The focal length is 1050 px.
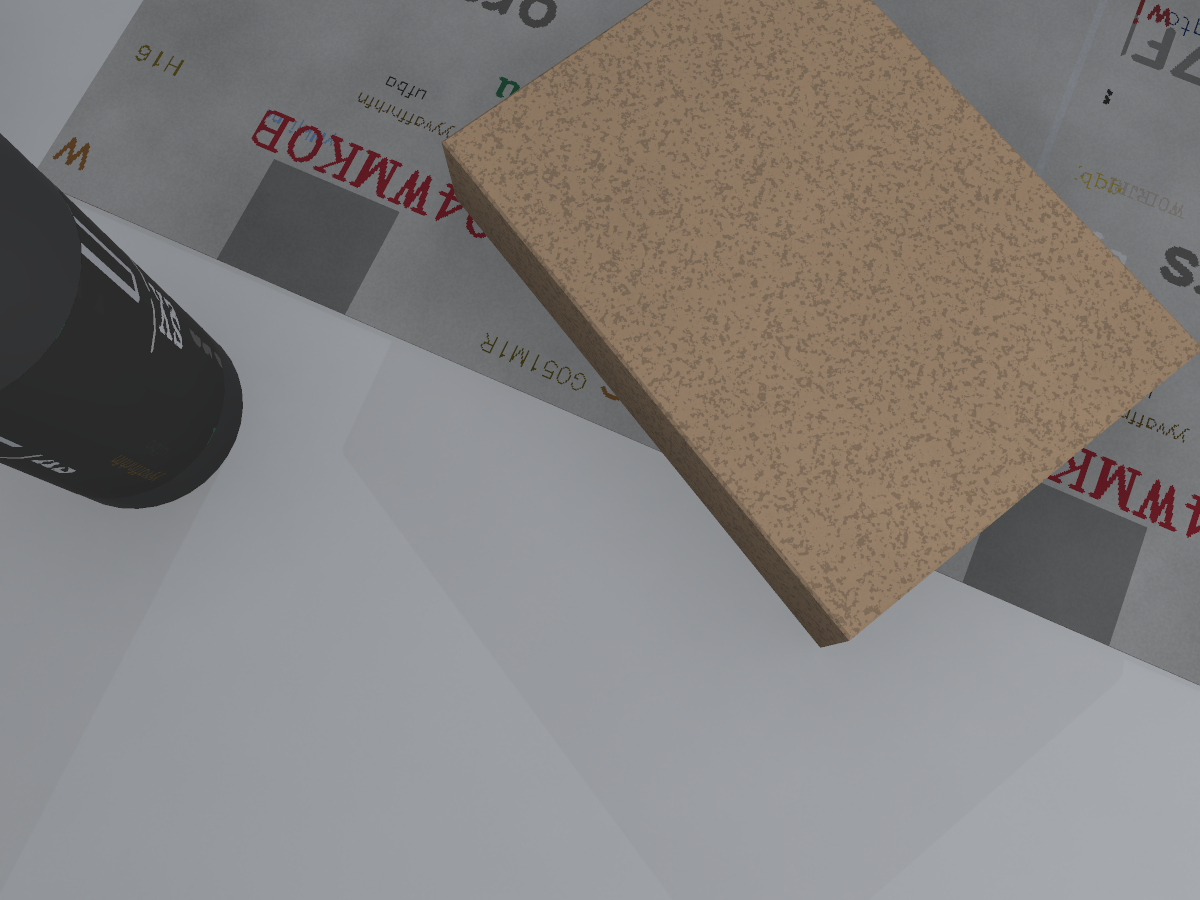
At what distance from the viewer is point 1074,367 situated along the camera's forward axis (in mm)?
256

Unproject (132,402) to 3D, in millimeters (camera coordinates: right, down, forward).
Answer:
(-101, -10, 226)

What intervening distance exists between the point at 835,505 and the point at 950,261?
70 mm

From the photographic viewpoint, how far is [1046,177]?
0.997 feet

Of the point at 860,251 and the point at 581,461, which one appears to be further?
the point at 581,461

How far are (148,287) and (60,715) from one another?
115 mm

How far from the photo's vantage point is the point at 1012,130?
307mm

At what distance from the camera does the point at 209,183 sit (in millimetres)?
301

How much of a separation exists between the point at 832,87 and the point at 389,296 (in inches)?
5.17

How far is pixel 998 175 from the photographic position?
268 millimetres

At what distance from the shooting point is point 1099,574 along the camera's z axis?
27.7 cm

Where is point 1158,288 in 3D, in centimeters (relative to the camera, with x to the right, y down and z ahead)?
(15.7, -4.6, 29.6)

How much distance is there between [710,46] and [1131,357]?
0.13m

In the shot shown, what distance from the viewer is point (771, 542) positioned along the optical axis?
0.25 metres

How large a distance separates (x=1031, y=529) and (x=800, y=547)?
0.08 m

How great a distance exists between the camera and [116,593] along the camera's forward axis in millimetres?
274

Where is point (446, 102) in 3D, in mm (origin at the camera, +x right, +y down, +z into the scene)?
(-45, -102, 308)

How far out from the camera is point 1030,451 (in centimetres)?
25.1

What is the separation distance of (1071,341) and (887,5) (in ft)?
0.41
